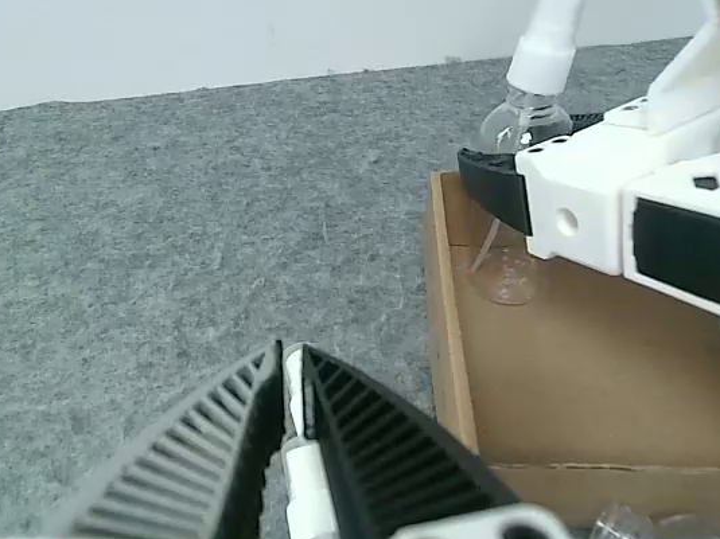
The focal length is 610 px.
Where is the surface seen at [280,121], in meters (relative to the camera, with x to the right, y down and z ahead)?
(-0.061, -0.114, 0.466)

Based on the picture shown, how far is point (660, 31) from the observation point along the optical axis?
560 mm

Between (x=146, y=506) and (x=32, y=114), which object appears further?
(x=32, y=114)

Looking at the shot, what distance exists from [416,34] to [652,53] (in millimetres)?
209

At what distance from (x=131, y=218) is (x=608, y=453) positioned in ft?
0.992

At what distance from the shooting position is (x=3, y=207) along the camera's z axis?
1.292ft

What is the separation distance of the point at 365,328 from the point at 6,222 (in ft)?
0.799

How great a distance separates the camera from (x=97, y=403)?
0.289m

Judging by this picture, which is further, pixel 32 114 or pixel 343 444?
pixel 32 114

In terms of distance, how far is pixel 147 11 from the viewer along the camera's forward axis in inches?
18.94

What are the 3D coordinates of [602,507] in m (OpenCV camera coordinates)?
(0.092, 0.091, 0.235)

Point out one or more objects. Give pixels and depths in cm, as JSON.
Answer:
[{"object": "bottle", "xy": [513, 135], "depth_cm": 29.1}, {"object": "box", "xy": [592, 375], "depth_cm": 30.3}]

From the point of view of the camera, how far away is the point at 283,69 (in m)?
0.530

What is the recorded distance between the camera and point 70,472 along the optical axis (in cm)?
26.6

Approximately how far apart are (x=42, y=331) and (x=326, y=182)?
0.642 ft

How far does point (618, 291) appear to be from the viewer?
13.27 inches

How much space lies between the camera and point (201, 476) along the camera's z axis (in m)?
0.089

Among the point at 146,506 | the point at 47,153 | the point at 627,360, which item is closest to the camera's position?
the point at 146,506
